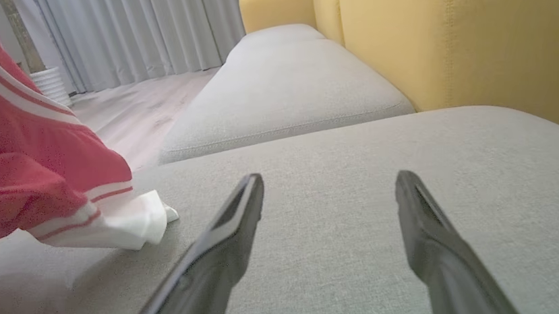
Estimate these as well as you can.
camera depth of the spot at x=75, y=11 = 141.5 in.
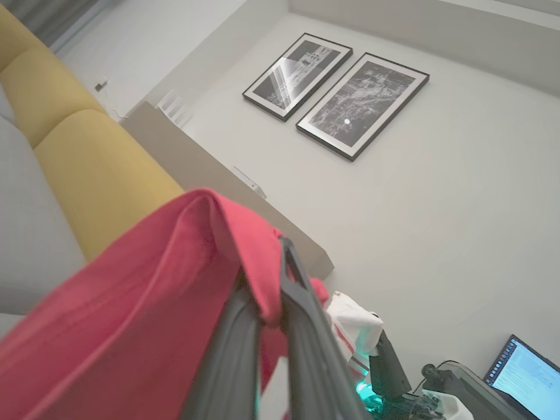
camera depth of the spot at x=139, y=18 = 91.6 in.
